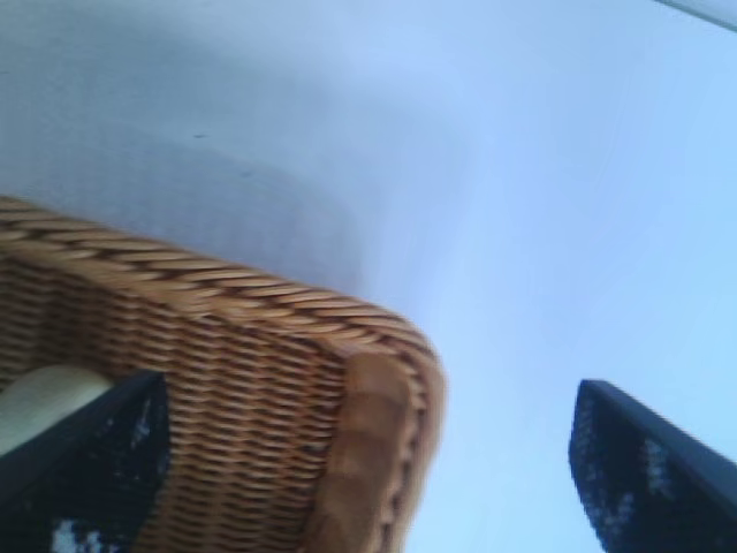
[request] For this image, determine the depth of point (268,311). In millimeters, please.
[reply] ~219 mm
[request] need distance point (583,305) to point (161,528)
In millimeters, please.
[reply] ~240 mm
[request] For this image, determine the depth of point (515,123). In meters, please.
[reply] ~0.304 m
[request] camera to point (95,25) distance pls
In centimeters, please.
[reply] ~29.2 cm
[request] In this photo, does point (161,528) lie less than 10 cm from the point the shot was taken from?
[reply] No
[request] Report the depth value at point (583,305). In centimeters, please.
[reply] ~30.8 cm
